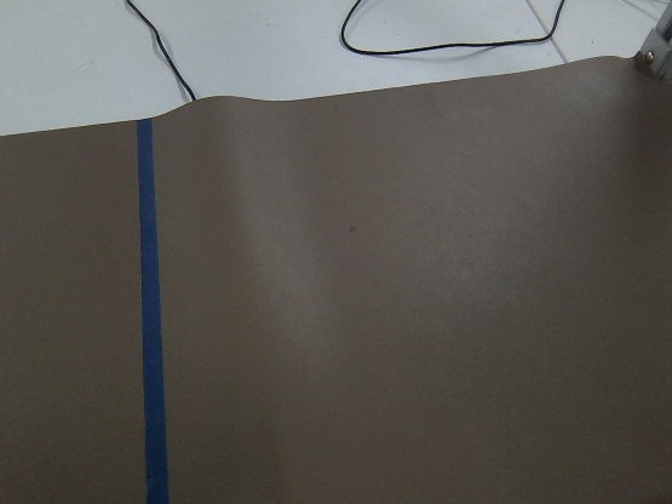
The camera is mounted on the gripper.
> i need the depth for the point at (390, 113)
~39.5 centimetres
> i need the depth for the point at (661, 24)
~40.2 centimetres
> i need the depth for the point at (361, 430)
~27.4 centimetres
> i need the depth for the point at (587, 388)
~28.9 centimetres
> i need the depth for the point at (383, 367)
~29.3 centimetres
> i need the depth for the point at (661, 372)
~29.5 centimetres
